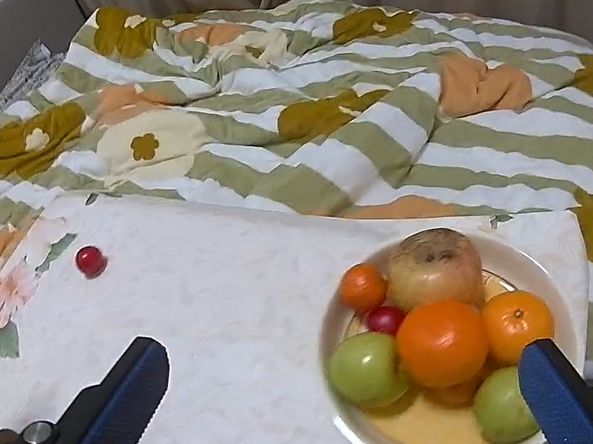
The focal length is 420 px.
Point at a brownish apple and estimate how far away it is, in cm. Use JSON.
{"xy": [435, 268], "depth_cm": 28.1}
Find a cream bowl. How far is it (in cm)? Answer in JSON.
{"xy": [528, 276], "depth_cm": 31.3}
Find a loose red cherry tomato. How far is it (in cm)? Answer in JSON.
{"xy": [89, 261], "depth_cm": 38.9}
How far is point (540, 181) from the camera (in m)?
0.619
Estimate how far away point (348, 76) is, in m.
0.896
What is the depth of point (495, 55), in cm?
92.0
